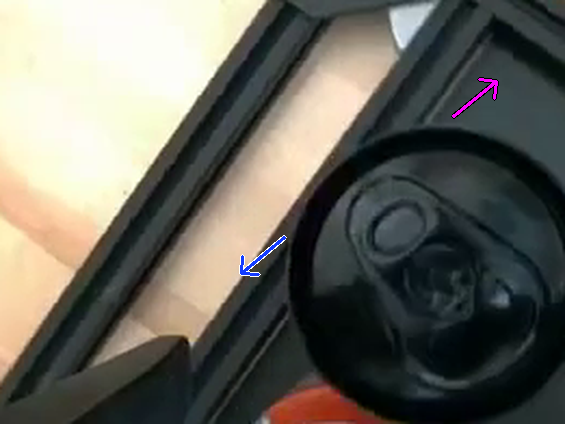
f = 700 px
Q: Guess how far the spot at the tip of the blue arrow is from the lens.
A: 287 millimeters
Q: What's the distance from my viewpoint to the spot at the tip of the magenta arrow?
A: 274 millimeters
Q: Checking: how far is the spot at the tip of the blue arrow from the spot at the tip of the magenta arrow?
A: 128 millimeters
